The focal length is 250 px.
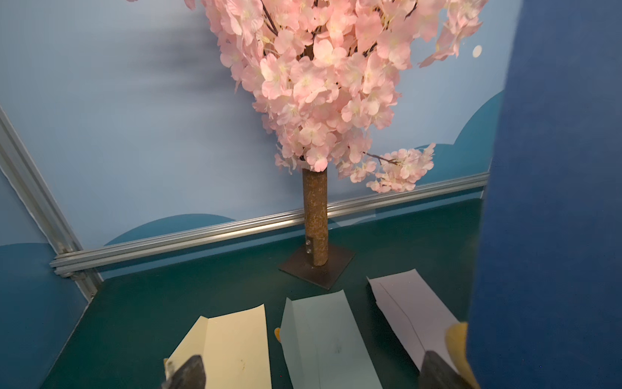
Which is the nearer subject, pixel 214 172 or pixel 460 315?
pixel 460 315

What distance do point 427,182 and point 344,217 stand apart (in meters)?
0.269

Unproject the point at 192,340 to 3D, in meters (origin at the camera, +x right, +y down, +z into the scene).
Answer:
(-0.198, 0.229, 0.402)

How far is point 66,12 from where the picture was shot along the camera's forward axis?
0.423 meters

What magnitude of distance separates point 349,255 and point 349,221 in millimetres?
136

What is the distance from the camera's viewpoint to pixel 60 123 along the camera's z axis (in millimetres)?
469

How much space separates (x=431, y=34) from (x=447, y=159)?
535 millimetres

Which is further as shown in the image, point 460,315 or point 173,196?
point 173,196

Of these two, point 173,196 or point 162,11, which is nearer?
point 162,11

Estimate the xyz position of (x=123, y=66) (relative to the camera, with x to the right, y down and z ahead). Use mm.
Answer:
(-329, -208, 463)

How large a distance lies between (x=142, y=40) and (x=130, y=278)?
0.466m

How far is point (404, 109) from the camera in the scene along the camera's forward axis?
635mm

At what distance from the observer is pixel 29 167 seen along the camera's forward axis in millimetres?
475

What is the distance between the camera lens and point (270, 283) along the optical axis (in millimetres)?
531

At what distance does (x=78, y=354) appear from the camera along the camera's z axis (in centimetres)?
41.9

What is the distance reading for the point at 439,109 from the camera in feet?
2.159

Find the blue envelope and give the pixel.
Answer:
[578, 204]

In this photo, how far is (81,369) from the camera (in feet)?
1.298
